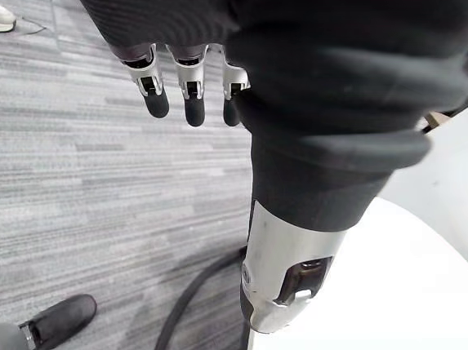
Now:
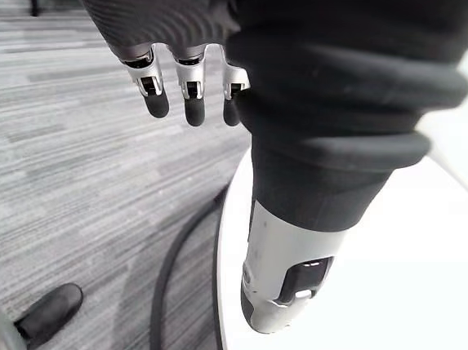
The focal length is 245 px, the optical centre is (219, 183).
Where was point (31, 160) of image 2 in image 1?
[89, 170]
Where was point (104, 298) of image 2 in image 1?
[114, 321]
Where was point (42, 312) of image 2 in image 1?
[58, 319]
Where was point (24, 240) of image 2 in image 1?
[61, 242]
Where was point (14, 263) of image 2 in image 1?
[47, 262]
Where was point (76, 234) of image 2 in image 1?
[107, 249]
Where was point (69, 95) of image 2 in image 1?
[136, 121]
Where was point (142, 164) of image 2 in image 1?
[181, 197]
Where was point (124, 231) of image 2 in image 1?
[149, 257]
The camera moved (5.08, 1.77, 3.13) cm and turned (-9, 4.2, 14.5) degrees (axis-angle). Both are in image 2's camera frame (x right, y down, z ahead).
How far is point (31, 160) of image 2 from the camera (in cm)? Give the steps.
In image 1: (89, 170)
Lens distortion: small
With the camera's turn undone = (89, 170) rotated by (9, -4.2, -14.5) degrees = (60, 167)
Parallax in x = 60 - 31 = 29 px
Pixels from centre = 60 - 219 = -159 px
Depth = (focal length * move right - pixels from centre * move ahead) / parallax = (245 * 5.08 - (-159) * 3.13) / 29 = (1244.6 - (-497.67)) / 29 = 1742.27 / 29 = 60.1 cm
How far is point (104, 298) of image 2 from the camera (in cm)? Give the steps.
In image 1: (114, 321)
Lens distortion: small
With the camera's turn undone = (114, 321) rotated by (9, -4.2, -14.5) degrees = (133, 300)
Parallax in x = 133 - 104 = 29 px
Pixels from centre = 133 - 219 = -86 px
Depth = (focal length * move right - pixels from centre * move ahead) / parallax = (245 * 5.08 - (-86) * 3.13) / 29 = (1244.6 - (-269.18)) / 29 = 1513.78 / 29 = 52.2 cm
